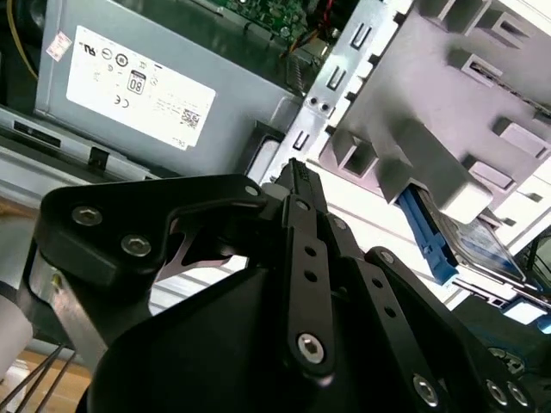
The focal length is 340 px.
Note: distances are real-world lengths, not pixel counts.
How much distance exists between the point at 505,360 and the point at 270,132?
2.194 m

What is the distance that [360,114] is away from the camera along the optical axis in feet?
1.137

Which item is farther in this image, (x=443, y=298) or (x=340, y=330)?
(x=443, y=298)

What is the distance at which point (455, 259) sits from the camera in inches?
10.09

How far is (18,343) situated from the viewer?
1.239ft

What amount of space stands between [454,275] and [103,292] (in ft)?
0.797

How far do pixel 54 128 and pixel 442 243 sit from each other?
0.284 m

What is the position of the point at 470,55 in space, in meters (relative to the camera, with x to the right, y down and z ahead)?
(0.170, -0.129, 0.292)

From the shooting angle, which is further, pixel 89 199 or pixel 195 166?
pixel 195 166

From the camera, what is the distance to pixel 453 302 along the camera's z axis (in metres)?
0.491

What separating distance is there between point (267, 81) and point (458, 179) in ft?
0.496

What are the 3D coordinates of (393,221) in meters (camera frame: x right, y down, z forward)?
(0.147, 0.021, 0.421)

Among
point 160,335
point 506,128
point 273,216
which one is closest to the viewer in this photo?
point 160,335

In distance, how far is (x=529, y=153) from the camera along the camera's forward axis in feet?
1.153

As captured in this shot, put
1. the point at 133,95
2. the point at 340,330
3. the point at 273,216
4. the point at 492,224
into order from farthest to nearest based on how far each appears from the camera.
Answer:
the point at 492,224 → the point at 133,95 → the point at 273,216 → the point at 340,330

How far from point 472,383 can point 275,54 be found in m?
0.261

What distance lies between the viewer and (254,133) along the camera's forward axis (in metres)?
0.194

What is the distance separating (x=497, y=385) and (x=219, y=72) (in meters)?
0.176

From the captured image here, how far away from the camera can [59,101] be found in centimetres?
19.6

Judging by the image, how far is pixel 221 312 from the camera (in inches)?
2.82

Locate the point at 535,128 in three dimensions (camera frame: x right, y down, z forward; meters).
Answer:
(0.265, -0.077, 0.342)

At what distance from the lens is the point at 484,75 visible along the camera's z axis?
30.2 centimetres

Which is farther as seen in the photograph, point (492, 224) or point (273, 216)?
point (492, 224)
